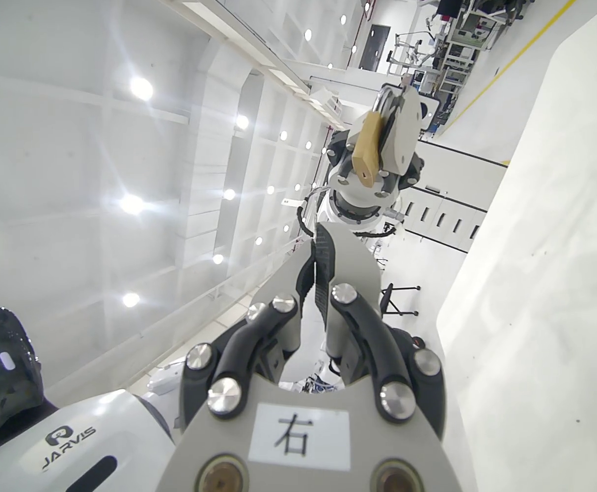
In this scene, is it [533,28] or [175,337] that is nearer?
[533,28]

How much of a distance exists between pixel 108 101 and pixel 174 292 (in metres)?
3.257

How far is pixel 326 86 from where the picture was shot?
505.3 cm

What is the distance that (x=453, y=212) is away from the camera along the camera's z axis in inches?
74.54

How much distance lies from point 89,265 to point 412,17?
844.2 centimetres

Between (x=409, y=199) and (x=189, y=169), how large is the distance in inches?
133.38

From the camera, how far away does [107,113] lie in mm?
2722

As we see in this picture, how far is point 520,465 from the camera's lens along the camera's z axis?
0.192m

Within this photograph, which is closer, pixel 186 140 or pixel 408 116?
pixel 408 116

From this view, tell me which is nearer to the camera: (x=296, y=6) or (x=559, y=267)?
(x=559, y=267)

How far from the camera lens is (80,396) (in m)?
3.573

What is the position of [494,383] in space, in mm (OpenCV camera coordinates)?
(250, 175, 280)

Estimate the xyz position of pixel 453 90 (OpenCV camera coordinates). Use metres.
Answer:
(3.518, -3.533, 4.853)

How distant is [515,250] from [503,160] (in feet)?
8.305

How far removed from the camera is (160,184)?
11.872ft

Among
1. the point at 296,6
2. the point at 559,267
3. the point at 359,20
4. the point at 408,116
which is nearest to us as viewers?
the point at 408,116

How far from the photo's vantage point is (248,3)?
3173 mm

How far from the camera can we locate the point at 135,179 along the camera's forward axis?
3.291 m

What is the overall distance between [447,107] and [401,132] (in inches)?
260.81

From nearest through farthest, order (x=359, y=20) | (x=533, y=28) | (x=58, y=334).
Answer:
(x=533, y=28) < (x=58, y=334) < (x=359, y=20)

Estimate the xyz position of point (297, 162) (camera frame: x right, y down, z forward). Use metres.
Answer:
(0.031, -2.277, 6.190)

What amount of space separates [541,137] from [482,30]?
5.347 meters

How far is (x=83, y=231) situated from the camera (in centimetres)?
300.0
